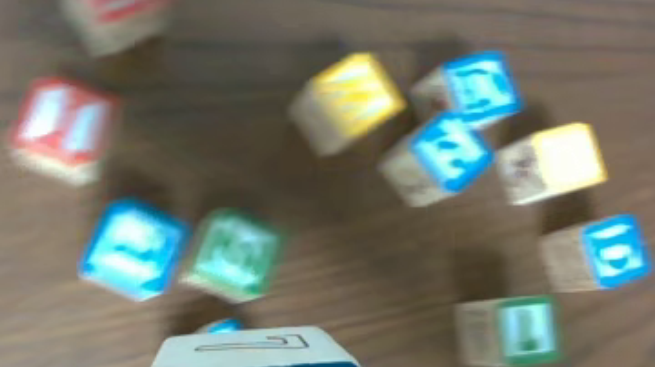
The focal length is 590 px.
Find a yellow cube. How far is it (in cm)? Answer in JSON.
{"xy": [552, 162], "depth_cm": 28.0}
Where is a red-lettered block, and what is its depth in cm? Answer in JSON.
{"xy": [66, 124], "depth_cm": 23.0}
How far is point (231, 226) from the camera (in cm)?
24.0
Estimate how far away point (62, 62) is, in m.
0.261
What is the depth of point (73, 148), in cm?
22.9
